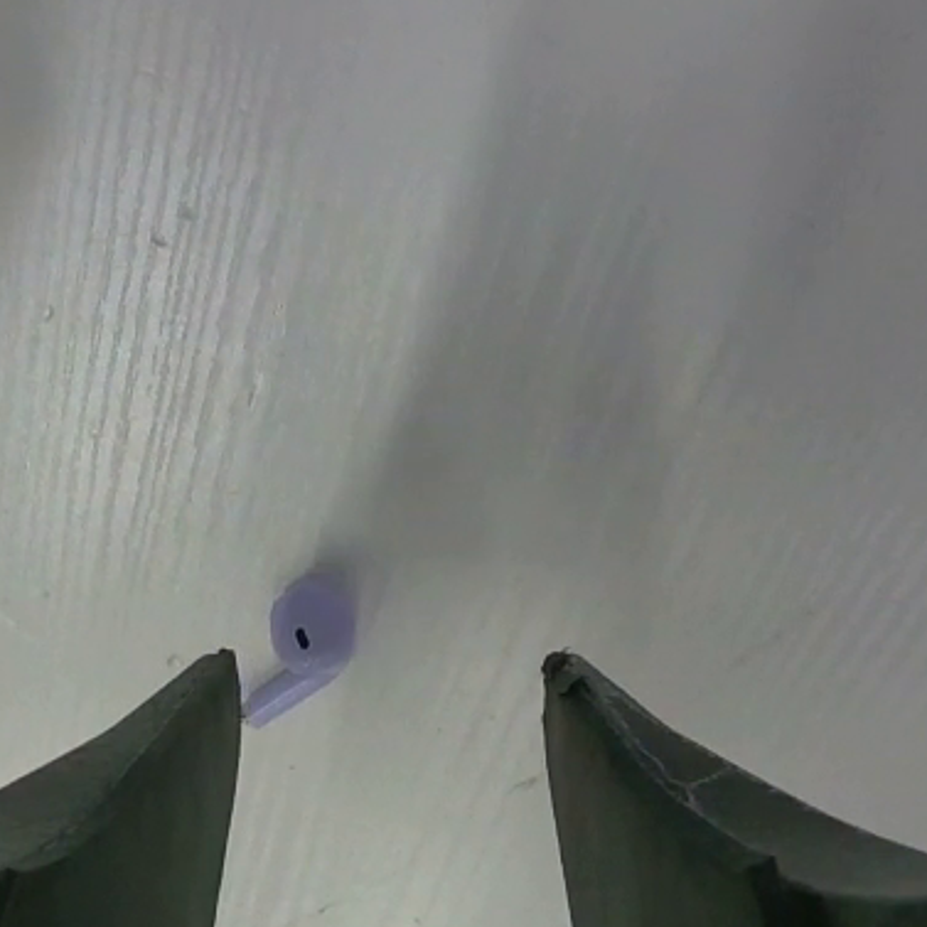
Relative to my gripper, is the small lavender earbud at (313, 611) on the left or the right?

The answer is left.

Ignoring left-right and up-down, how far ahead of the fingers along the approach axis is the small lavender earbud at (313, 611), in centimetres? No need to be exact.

2 cm ahead.

